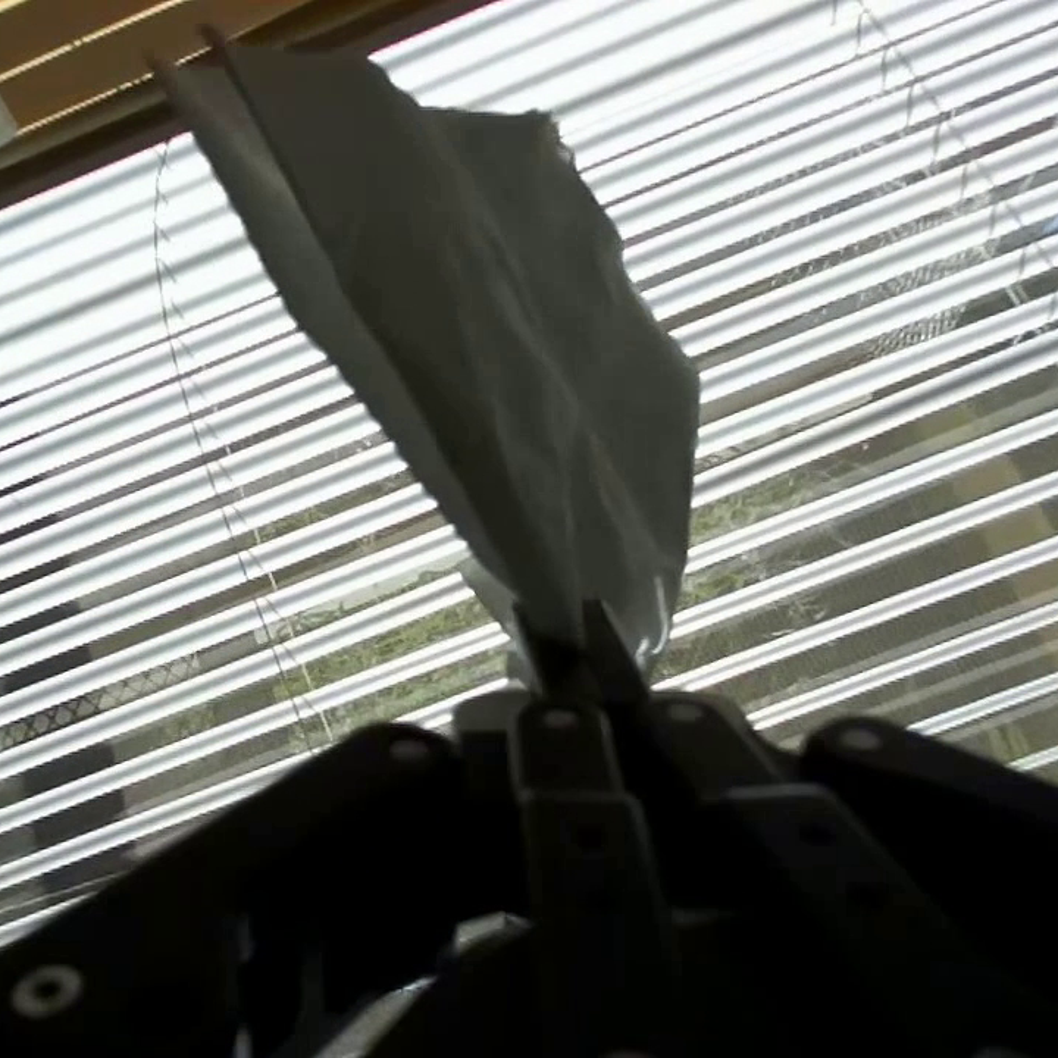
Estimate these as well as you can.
**Question:** I'm curious how long the tissue near [507, 325] is. Reply in plain English.
**Answer:** I make the tissue near [507, 325] about 9.9 centimetres.

